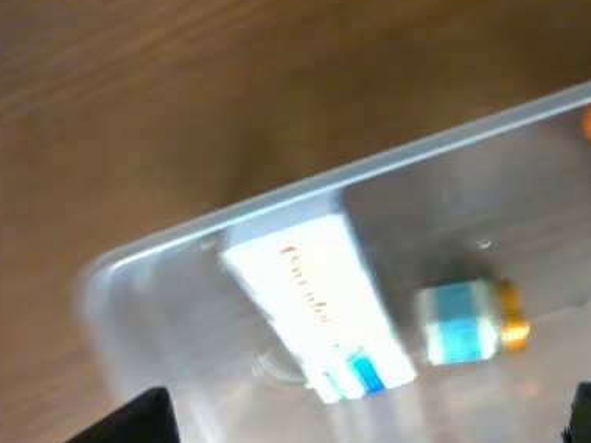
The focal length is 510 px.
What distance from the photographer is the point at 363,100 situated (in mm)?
269

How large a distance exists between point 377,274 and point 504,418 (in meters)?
0.120

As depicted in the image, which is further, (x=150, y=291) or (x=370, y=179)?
(x=370, y=179)

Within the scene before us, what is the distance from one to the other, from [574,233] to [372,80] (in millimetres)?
138

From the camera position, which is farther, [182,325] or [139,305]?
[182,325]

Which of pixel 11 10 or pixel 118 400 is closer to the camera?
pixel 11 10

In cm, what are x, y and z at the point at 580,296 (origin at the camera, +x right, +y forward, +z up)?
(16.1, 26.2, -4.2)

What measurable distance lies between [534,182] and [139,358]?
21.1cm

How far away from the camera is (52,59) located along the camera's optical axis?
0.997ft

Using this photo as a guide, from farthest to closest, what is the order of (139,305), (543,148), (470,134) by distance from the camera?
(543,148) > (139,305) > (470,134)

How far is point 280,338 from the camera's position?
1.004 ft

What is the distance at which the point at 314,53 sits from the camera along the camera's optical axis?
0.888 ft

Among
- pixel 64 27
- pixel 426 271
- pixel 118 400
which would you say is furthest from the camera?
pixel 118 400

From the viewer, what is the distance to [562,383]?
10.80 inches

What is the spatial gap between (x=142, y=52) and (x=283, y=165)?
9.7 centimetres

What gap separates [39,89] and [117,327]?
0.165 metres

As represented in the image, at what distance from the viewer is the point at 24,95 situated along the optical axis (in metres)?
0.312

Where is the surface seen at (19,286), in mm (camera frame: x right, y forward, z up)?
(-166, 338, -40)

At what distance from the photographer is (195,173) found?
298 millimetres

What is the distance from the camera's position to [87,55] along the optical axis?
11.77 inches

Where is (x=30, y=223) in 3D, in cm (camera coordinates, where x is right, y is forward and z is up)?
(-15.4, 32.7, -0.1)

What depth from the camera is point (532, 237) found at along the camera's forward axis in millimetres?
261

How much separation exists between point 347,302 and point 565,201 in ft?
0.433
